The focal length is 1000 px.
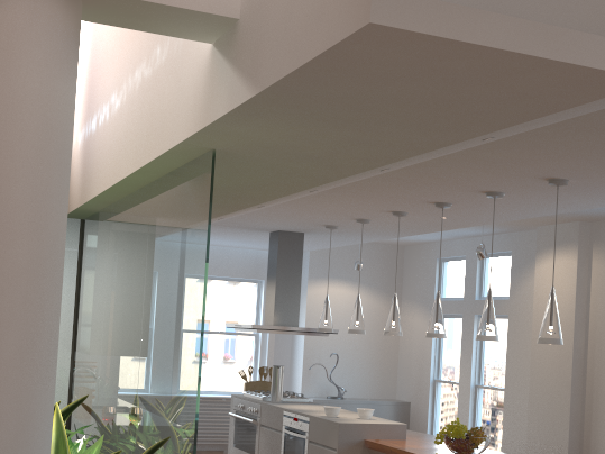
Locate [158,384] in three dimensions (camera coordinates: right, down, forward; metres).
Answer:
(-0.69, 0.76, 4.80)

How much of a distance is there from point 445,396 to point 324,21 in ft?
30.9

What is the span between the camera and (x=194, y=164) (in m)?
4.52

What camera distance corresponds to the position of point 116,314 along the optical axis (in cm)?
600

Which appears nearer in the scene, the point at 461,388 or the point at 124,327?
the point at 124,327

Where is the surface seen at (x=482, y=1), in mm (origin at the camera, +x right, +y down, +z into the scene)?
(481, -600, 2679)

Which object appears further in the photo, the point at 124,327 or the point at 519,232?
the point at 519,232

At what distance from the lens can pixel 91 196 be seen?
6.29 m

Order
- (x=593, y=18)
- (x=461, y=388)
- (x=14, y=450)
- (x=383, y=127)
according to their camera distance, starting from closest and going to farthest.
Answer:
(x=593, y=18), (x=14, y=450), (x=383, y=127), (x=461, y=388)

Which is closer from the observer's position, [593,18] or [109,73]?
[593,18]

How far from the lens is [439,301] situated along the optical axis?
720cm

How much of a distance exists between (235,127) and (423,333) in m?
8.68

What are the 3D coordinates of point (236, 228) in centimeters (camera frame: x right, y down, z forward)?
(-66, 2, 1013)

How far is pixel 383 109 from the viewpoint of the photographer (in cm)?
330

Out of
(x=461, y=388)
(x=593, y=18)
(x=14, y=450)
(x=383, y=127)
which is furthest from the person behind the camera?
(x=461, y=388)

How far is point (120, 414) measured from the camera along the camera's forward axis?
5618 mm

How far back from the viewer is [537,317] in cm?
963

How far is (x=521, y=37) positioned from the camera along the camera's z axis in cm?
256

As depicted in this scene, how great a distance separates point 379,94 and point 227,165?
1.66 meters

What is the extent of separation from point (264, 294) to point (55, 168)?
31.1 feet

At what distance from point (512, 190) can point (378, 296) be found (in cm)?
632

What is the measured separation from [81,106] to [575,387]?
5.04 metres

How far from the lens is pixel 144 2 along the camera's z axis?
11.1ft
